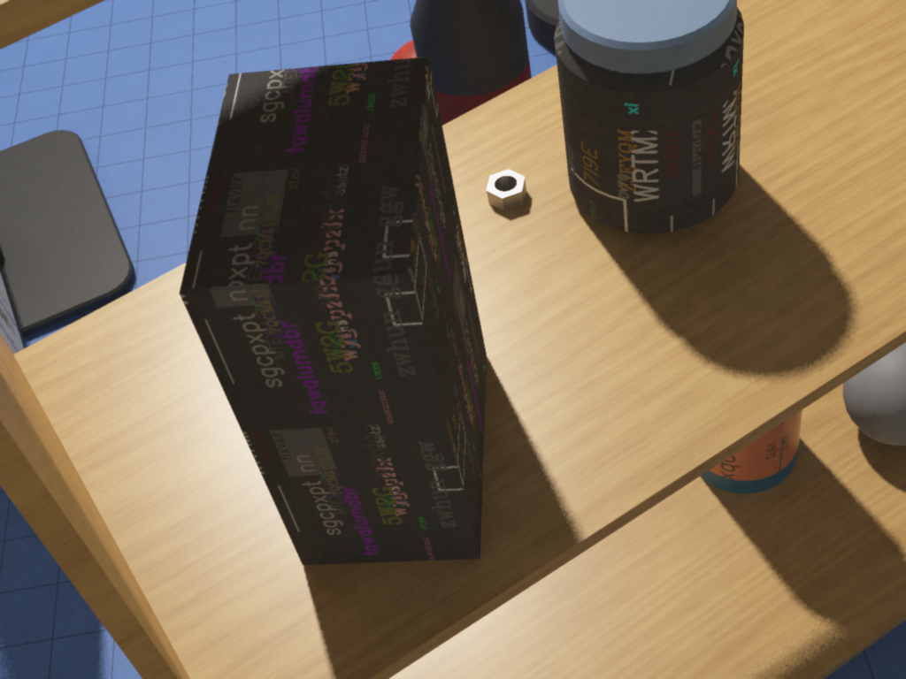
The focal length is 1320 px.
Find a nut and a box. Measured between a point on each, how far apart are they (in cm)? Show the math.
Nut: pixel (506, 183), depth: about 60.2 cm
Box: pixel (345, 309), depth: about 37.7 cm
Offset in the image plane: about 8.4 cm
Depth offset = 60.2 - 37.7 = 22.5 cm
Straight-line distance = sqrt(offset in the image plane^2 + depth offset^2) = sqrt(8.4^2 + 22.5^2) = 24.0 cm
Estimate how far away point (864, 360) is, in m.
0.518
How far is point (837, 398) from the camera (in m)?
0.856
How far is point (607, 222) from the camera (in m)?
0.571
